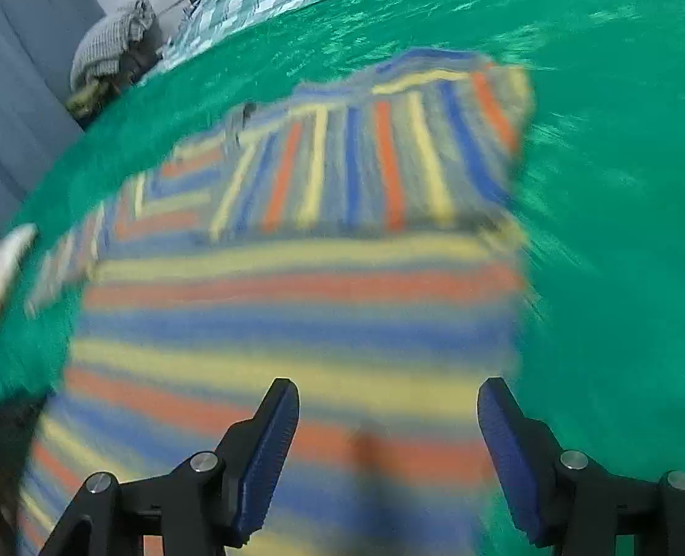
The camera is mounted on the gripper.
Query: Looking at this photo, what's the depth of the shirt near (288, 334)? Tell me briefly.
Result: It's about 17.1 cm away.
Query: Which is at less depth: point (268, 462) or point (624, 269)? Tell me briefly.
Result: It's point (268, 462).
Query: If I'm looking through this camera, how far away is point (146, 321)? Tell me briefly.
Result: That's 22.0 cm.
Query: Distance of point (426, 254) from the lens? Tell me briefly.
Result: Somewhere near 16.4 cm.
